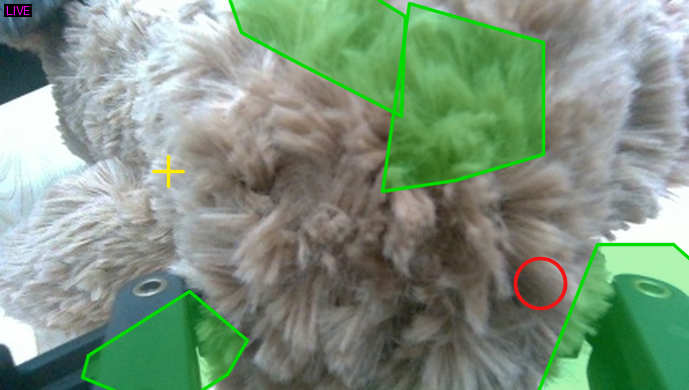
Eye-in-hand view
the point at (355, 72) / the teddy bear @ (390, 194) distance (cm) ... 2.3
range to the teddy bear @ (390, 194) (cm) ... 6.3
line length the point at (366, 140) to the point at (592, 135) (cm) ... 3.9
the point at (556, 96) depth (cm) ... 6.1
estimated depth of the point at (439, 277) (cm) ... 6.5
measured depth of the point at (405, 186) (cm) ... 6.3
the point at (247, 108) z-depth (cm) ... 6.7
